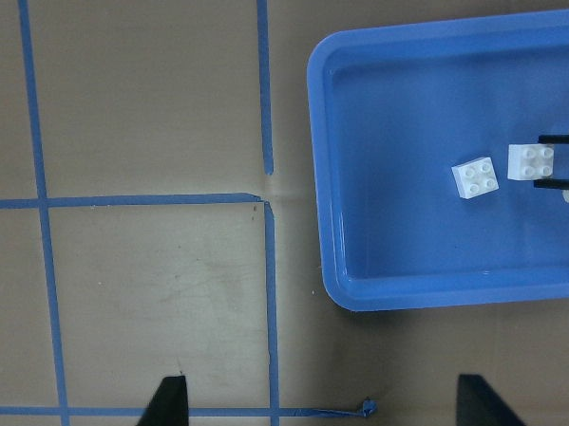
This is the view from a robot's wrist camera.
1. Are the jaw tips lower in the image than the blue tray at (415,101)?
Yes.
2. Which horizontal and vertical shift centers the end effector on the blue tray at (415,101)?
11.2 cm to the right; 14.8 cm up.
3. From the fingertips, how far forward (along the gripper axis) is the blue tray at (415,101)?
29.2 cm.
